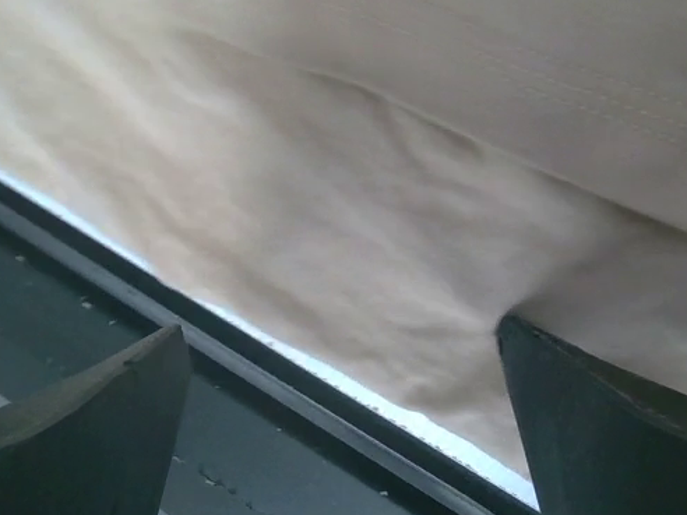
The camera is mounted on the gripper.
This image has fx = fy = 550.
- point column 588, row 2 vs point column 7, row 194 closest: Point column 588, row 2
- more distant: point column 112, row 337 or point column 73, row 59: Point column 112, row 337
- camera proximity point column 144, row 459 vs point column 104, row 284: Point column 144, row 459
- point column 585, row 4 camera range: 4.2 in
